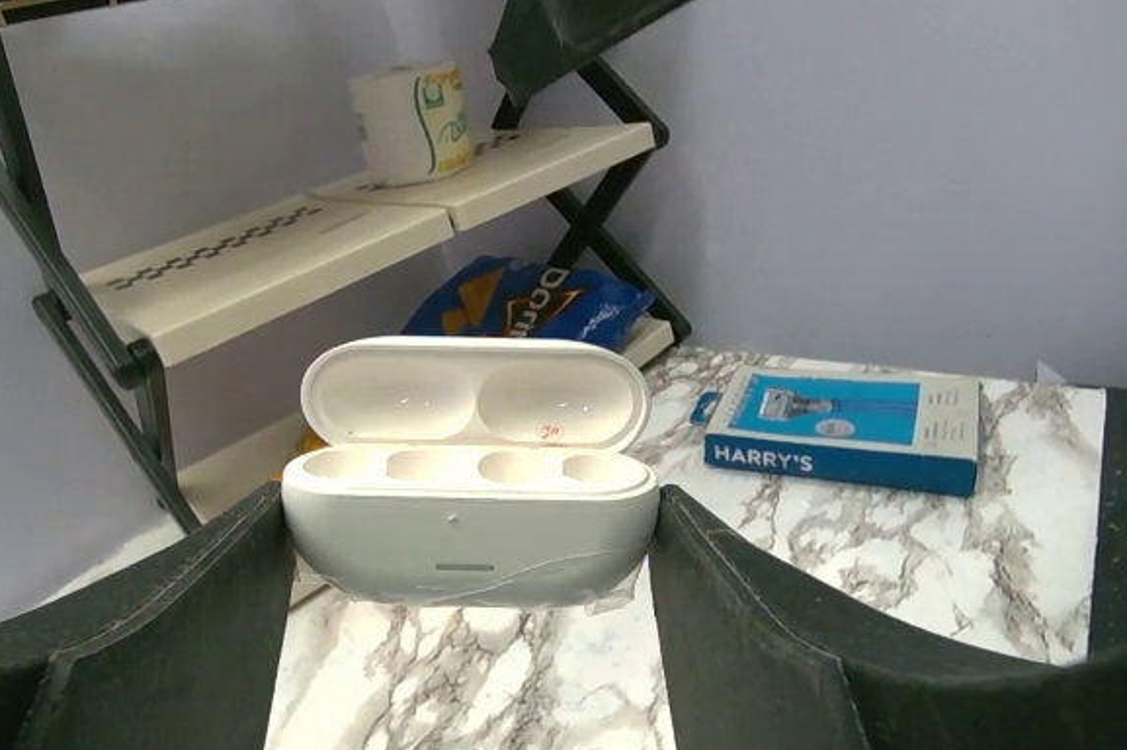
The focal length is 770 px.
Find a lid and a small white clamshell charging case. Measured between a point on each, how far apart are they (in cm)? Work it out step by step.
Lid: at (395, 389), depth ≈ 13.8 cm
Small white clamshell charging case: at (473, 483), depth ≈ 12.7 cm
Difference across the image ≈ 2.1 cm
Depth difference = 13.8 − 12.7 = 1.1 cm
Total distance = √(difference across the image² + depth difference²) = √(2.1² + 1.1²) = 2.4 cm
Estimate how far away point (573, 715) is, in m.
0.445
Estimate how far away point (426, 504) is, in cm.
12.7
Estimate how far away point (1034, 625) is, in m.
0.435
